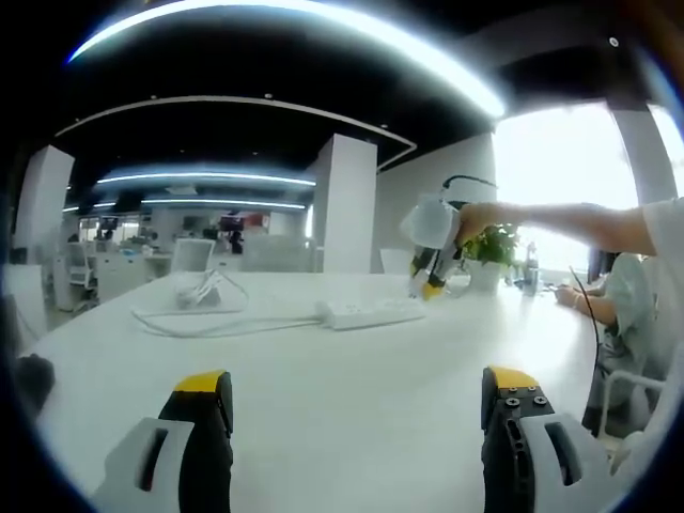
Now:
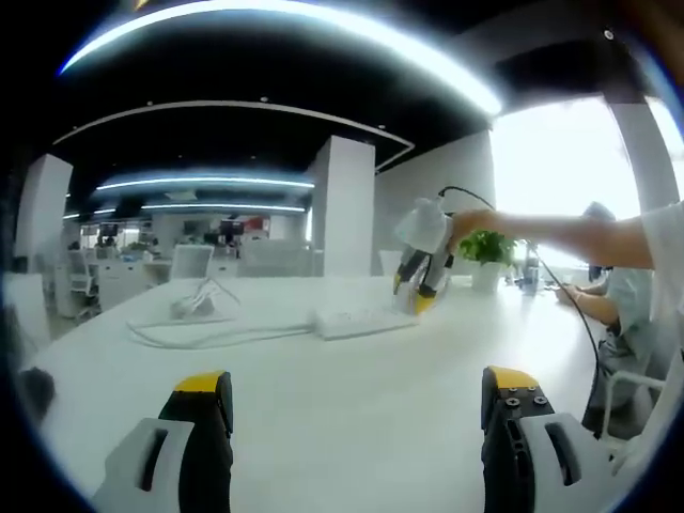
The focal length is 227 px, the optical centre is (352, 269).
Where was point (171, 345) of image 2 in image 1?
[177, 334]
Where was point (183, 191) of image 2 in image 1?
[183, 186]
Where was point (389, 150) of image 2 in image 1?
[391, 149]
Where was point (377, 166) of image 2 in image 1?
[379, 165]
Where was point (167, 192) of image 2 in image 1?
[167, 187]
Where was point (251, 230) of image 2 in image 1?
[251, 226]
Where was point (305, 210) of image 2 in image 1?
[305, 207]
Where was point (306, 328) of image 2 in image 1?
[314, 319]
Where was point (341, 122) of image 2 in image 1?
[344, 120]
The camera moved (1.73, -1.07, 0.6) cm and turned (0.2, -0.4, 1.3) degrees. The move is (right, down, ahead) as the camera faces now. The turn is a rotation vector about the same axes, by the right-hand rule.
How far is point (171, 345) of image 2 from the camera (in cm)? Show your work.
Same point in image 1: (177, 334)
Lens distortion: too large to triangulate
Estimated depth ≈ 22.6 cm
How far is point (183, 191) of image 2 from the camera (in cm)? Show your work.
Same point in image 1: (183, 186)
Lens distortion: too large to triangulate
Estimated depth ≈ 355.5 cm
